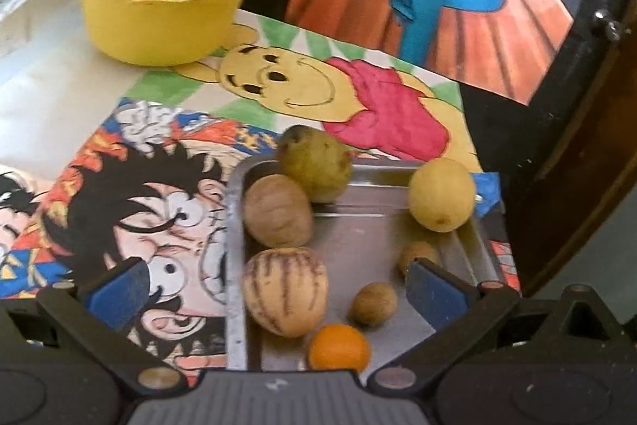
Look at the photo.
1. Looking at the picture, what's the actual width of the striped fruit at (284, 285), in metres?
About 0.05m
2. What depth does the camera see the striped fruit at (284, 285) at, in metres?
About 0.20m
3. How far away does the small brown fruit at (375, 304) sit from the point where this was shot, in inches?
About 9in
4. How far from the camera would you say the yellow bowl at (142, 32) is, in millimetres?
About 353mm
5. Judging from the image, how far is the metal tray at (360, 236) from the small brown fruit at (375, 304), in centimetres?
About 7cm
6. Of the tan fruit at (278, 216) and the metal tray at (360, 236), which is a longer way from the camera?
The metal tray
